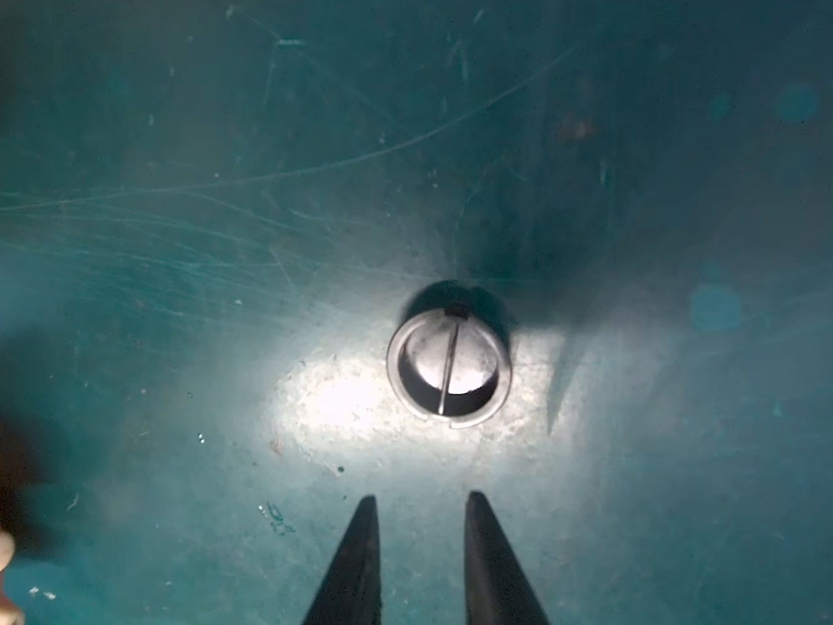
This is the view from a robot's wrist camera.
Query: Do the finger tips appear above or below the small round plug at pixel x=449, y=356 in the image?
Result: Below.
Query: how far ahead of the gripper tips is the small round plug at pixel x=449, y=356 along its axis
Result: About 0.039 m.
